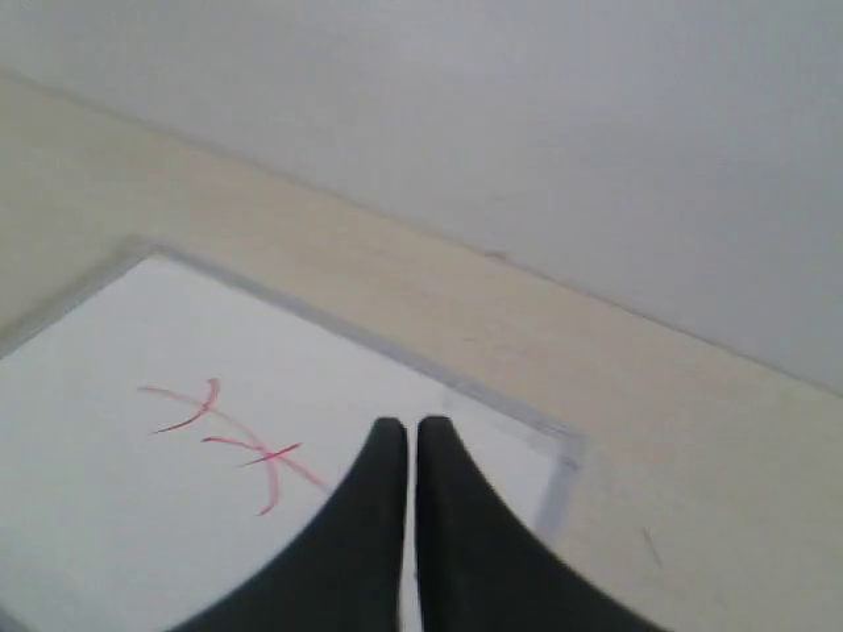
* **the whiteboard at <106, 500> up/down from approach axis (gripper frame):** 0.19 metres down
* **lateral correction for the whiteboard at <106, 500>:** left
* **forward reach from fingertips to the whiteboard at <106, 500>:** 0.23 metres
